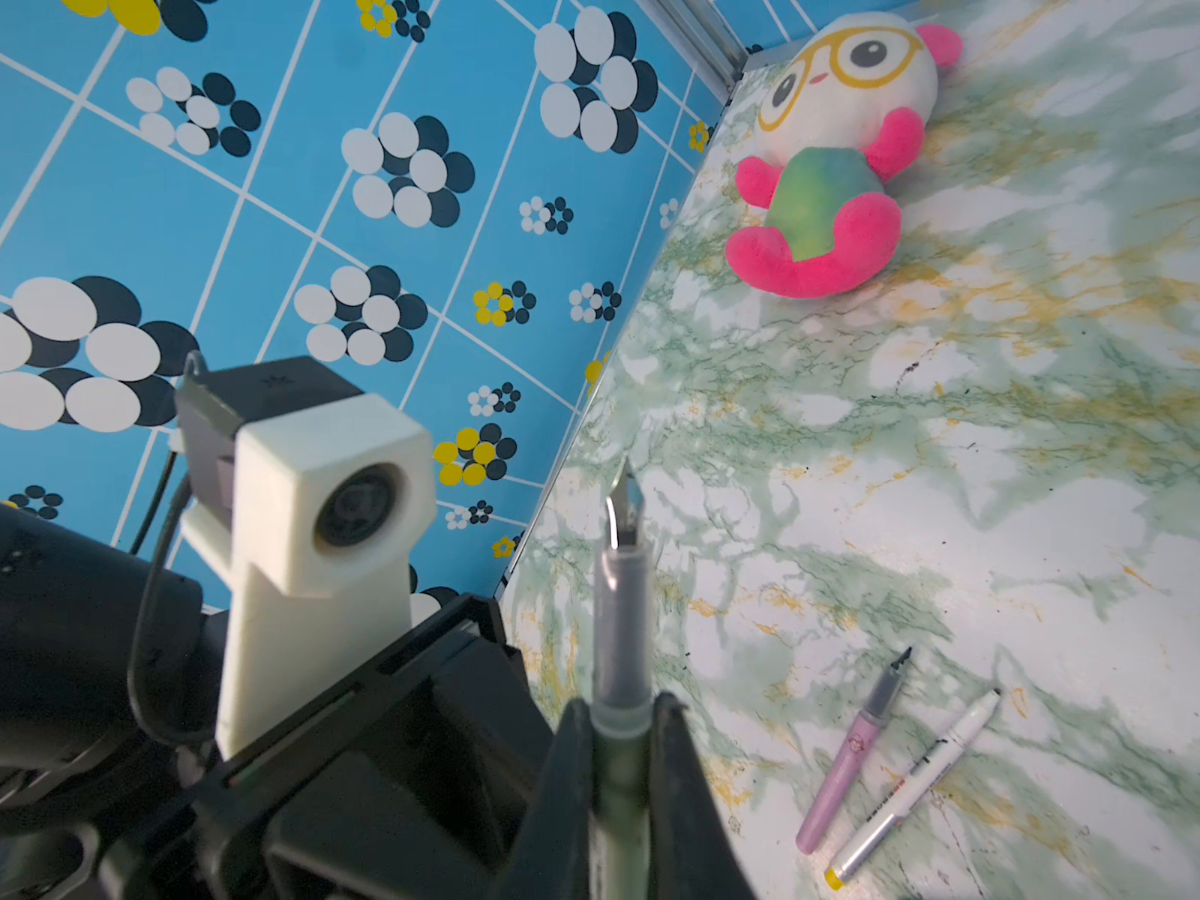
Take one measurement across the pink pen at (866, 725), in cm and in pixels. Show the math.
True size ≈ 12.2 cm
Endpoints: (799, 849), (910, 648)
Size in the image = sqrt((910 - 799)^2 + (849 - 648)^2) = 230 px
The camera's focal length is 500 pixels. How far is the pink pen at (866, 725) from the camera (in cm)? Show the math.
Depth = focal length * true size / size in the image = 500 * 12.2 / 230 = 26.5 cm
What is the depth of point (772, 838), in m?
0.300
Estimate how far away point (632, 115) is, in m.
0.579
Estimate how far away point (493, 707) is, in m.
0.131
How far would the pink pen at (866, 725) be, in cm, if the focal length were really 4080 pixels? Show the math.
Depth = focal length * true size / size in the image = 4080 * 12.2 / 230 = 216.4 cm
